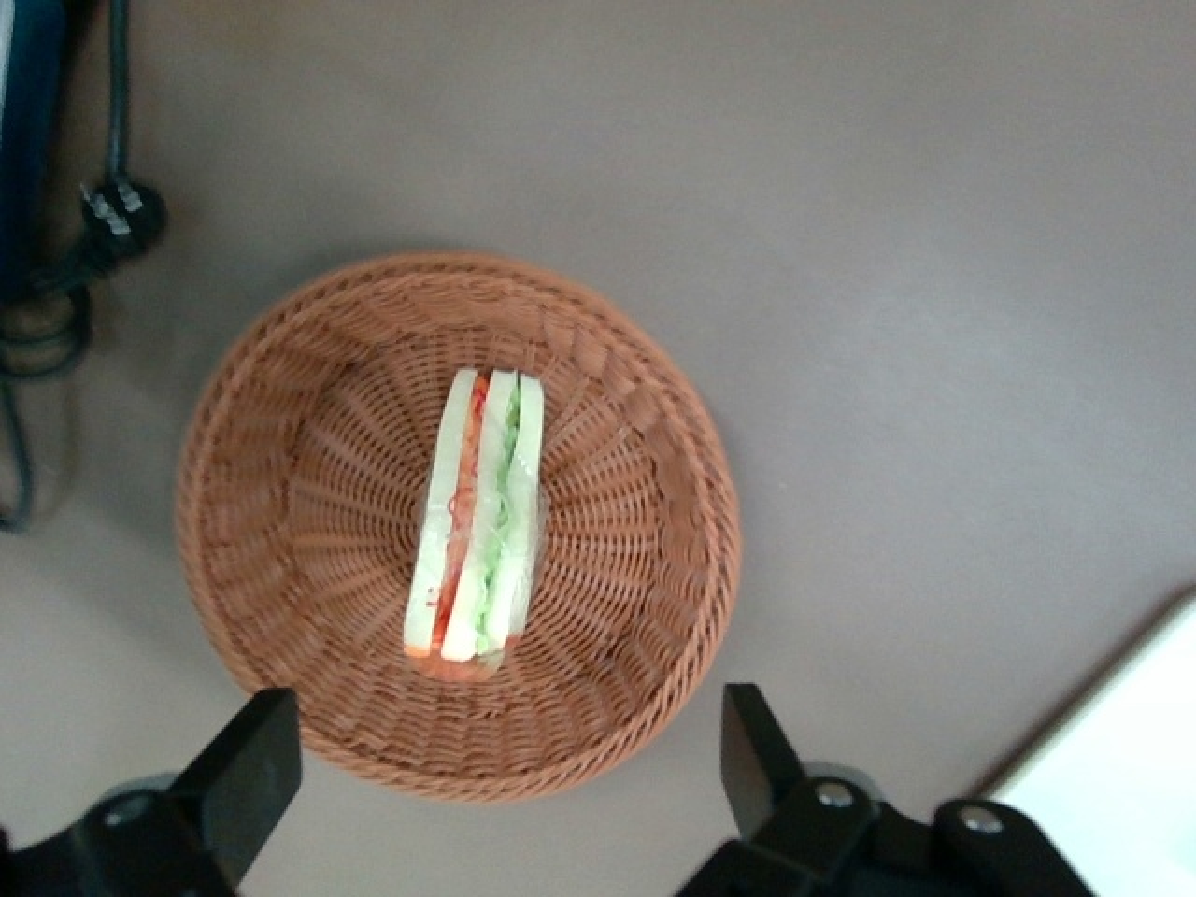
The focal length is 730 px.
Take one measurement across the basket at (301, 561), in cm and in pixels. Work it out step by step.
True size ≈ 28.8 cm
Edge pixels: (248, 333), (670, 716)
Apparent size = √((670 − 248)² + (716 − 333)²) = 570 px
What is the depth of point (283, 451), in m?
0.408
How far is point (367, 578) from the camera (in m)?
0.426
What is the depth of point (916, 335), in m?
0.385
